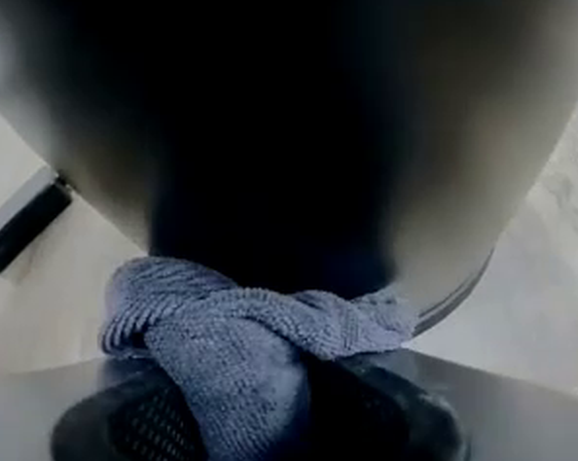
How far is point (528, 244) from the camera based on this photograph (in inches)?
5.62

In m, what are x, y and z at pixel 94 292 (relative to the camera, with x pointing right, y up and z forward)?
(-0.141, -0.050, 0.192)

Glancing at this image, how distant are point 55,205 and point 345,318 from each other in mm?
293

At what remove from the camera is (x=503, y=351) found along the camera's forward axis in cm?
12.3

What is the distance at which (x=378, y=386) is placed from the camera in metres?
0.071

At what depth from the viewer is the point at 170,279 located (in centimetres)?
9.7

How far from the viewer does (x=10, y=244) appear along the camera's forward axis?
219 mm

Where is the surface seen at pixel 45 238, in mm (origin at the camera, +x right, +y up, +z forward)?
(-235, -15, 235)

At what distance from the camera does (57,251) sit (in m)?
0.222

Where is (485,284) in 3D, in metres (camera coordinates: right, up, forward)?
(0.102, -0.030, 0.140)

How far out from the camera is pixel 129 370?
0.248ft

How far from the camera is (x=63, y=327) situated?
0.179 meters

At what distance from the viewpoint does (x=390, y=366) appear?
0.081 metres
